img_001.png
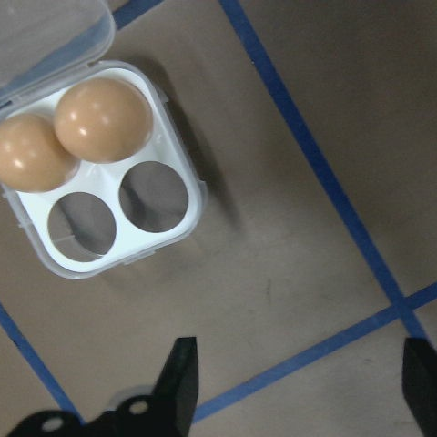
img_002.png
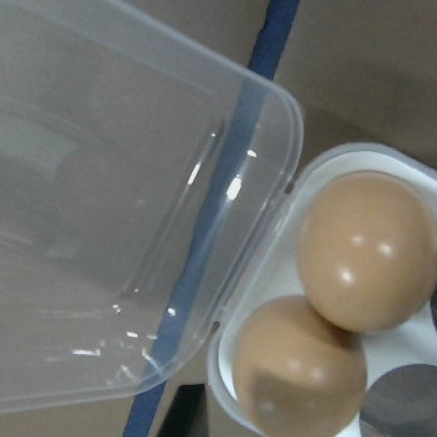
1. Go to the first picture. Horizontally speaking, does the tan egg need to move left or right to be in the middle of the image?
right
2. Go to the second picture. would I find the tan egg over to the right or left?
right
